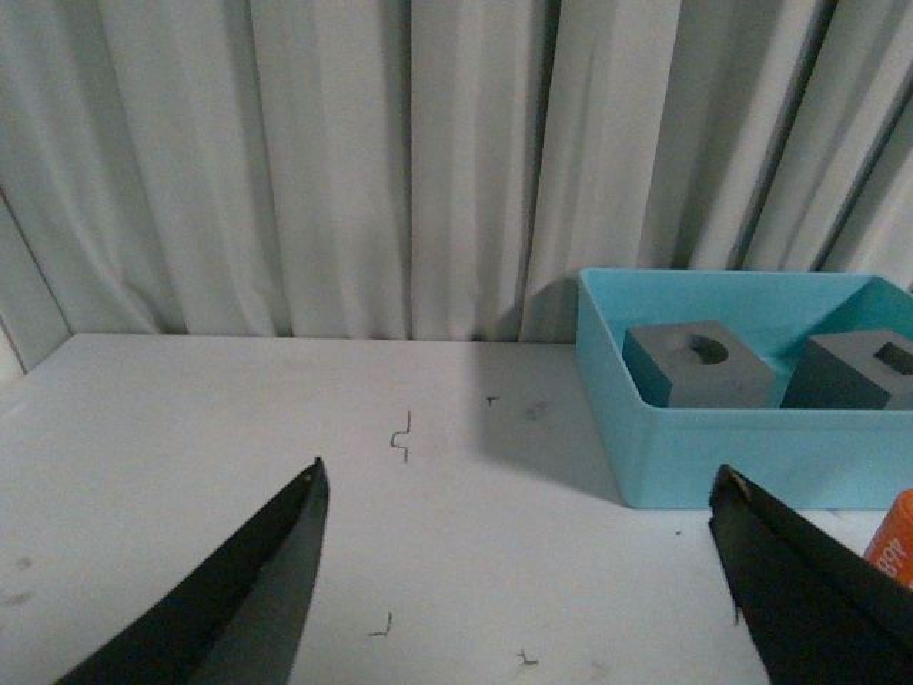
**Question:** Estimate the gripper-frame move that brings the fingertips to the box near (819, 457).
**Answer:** It's 9.9 in right, 7.8 in down and 9.2 in forward.

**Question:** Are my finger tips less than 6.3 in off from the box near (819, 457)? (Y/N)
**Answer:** N

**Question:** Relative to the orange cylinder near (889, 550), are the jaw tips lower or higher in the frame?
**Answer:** The jaw tips are higher in the frame.

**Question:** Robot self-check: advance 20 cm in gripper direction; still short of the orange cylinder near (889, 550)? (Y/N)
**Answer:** N

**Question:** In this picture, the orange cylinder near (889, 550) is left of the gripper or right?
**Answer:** Confirmed: right.

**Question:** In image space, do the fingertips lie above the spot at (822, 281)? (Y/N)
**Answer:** N.

